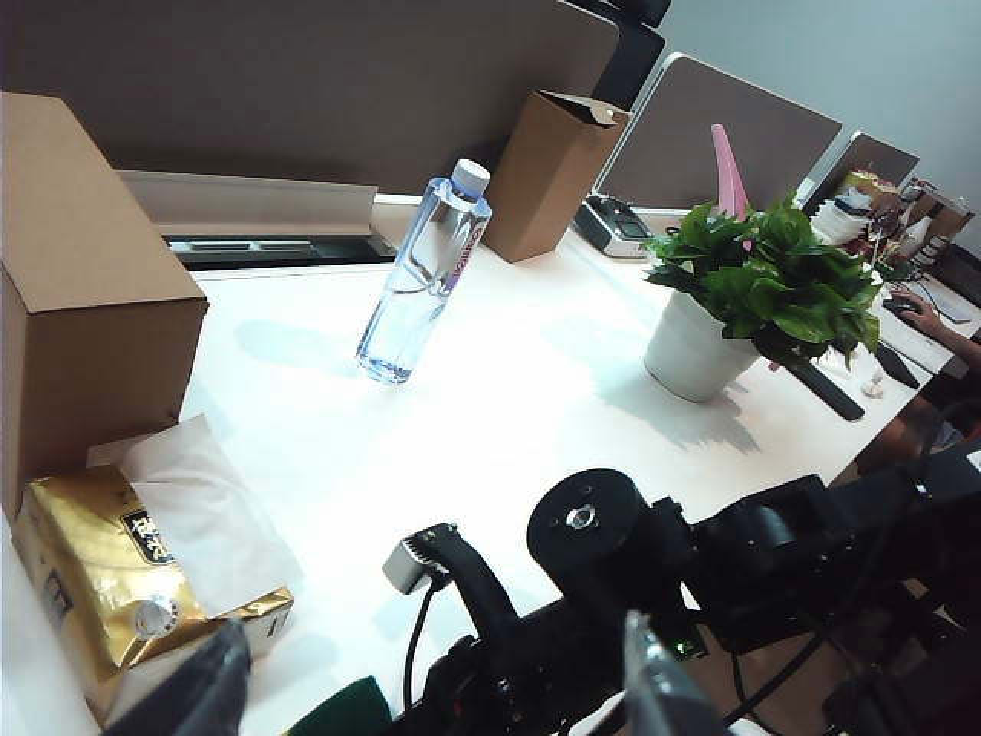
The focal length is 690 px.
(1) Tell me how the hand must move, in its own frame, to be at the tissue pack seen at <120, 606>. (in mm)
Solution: 191 to the left; 203 down; 191 forward
